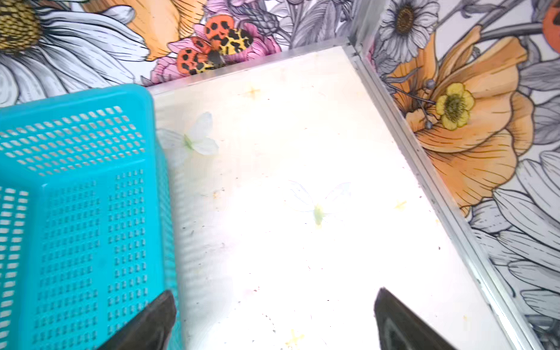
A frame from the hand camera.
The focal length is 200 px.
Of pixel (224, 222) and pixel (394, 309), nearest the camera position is pixel (394, 309).
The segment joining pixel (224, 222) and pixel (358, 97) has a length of thirty-one centimetres.
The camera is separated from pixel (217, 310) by twenty-five centimetres.
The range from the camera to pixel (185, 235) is twenty-eight centimetres.
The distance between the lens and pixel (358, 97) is thirty-eight centimetres.
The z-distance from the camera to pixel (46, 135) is twenty-six centimetres.
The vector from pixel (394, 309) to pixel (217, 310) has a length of twenty-four centimetres.
